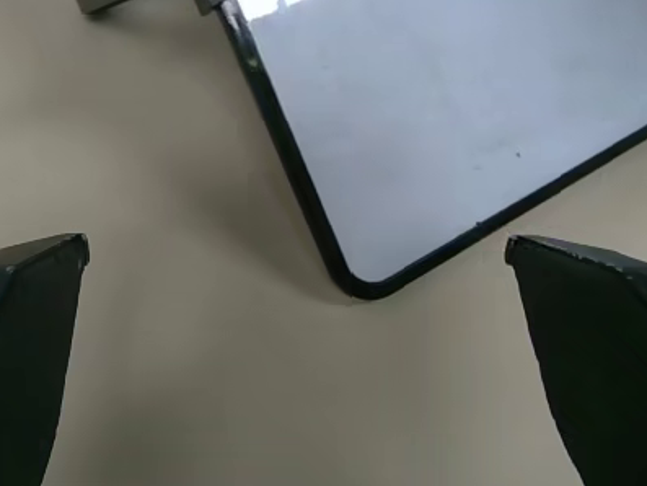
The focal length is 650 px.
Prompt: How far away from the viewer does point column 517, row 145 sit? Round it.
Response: Roughly 19 centimetres.

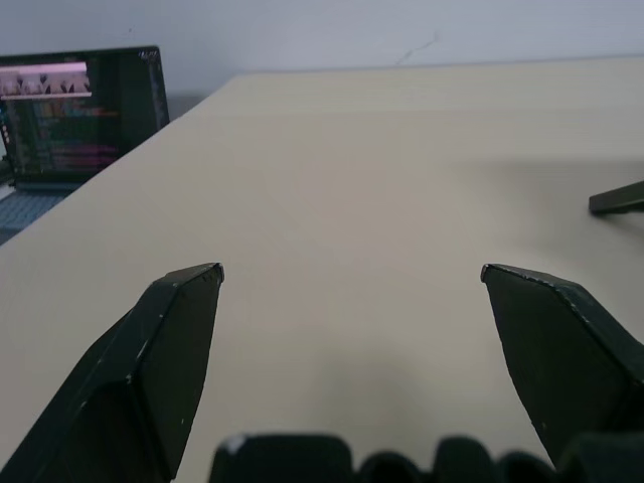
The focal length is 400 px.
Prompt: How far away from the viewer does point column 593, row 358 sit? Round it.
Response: Roughly 6 centimetres.

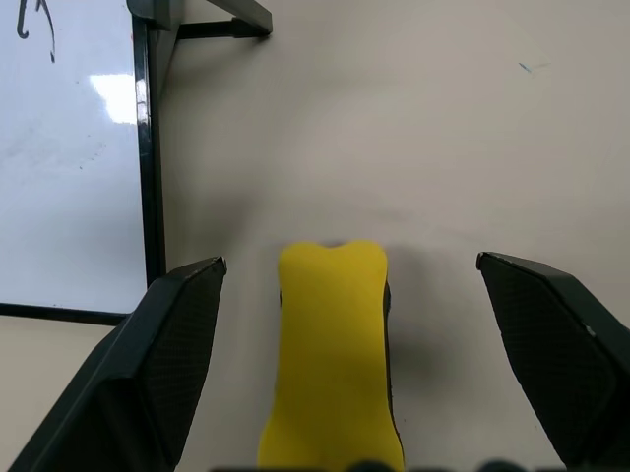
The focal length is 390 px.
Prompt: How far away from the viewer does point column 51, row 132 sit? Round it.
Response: Roughly 13 centimetres.

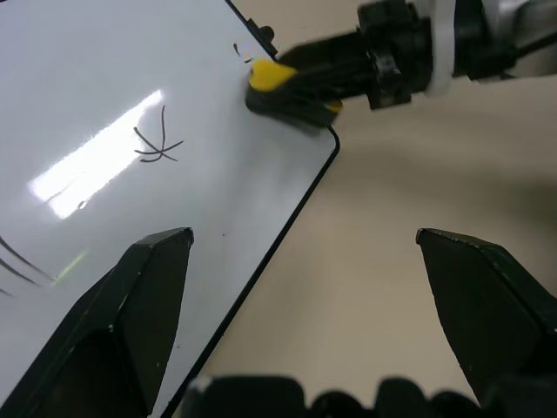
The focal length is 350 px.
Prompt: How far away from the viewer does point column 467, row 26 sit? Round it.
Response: Roughly 19 centimetres.

